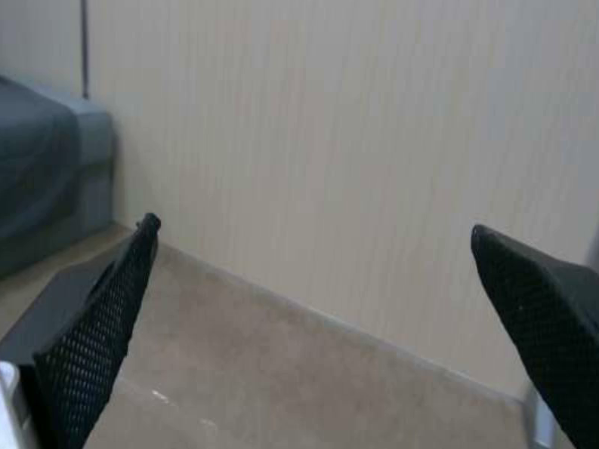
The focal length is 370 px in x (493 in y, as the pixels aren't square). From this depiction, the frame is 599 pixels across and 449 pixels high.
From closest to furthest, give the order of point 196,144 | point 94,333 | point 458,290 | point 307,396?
point 94,333
point 307,396
point 458,290
point 196,144

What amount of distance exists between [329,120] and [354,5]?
19.8cm

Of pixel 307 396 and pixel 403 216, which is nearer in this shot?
pixel 307 396

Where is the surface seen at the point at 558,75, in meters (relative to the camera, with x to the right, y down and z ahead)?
(0.521, -0.225, 0.764)

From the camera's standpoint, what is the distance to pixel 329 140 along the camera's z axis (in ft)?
3.049

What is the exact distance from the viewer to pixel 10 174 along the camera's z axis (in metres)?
0.793

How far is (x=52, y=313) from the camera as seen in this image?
8.3 centimetres

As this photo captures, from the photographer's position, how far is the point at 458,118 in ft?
2.737

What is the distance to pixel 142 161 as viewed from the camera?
1111 mm

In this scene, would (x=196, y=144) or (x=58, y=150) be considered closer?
(x=58, y=150)

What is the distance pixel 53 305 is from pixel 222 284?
0.984 meters

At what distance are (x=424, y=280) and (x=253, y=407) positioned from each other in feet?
1.564

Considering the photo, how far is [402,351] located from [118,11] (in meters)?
1.048

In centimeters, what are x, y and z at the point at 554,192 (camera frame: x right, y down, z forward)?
(54.2, -5.0, 80.2)

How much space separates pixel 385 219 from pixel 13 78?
109.8 centimetres

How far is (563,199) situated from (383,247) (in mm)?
384

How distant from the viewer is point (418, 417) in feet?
2.607

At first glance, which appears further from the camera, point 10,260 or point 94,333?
point 10,260

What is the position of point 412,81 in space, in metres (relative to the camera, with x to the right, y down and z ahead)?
(0.253, -0.239, 0.848)

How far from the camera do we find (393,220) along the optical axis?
0.918 m

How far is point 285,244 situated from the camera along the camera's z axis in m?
1.018

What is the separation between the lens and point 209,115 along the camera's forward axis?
1014 millimetres

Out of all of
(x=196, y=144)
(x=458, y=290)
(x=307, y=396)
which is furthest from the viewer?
(x=196, y=144)
